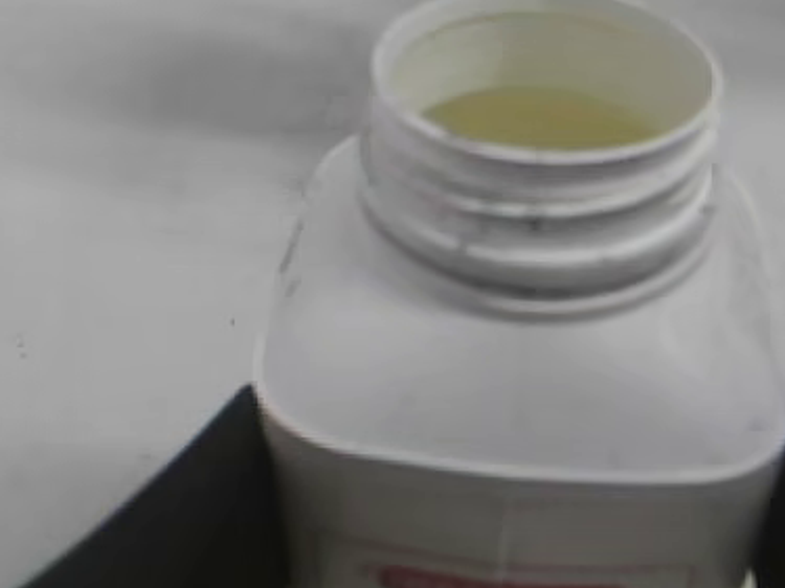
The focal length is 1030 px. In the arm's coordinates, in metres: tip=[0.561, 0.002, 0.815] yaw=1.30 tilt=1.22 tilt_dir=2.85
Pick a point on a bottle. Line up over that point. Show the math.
Bottle: pixel (524, 386)
Where the gripper would land: (526, 466)
Gap right in the picture: about -0.002 m
Gap up in the picture: about -0.009 m (measured in the arm's xy plane; from this camera angle, the point appears above the landing spot)
Picture right, in the arm's axes = (cos(yaw), sin(yaw)) = (cos(1.30), sin(1.30)) = (0.267, 0.964)
Picture up, in the arm's axes = (-sin(yaw), cos(yaw)) = (-0.964, 0.267)
Move = gap right * picture right + gap up * picture up = -0.002 * (0.267, 0.964) + (-0.009) * (-0.964, 0.267) = (0.008, -0.004) m
New position = tip + move = (0.561, 0.002) + (0.008, -0.004) = (0.569, -0.002) m
Length of the move = sqrt(0.008^2 + (-0.004)^2) = 0.009 m
Lined up to begin with (within 0.02 m)? 0.009 < 0.02, so yes
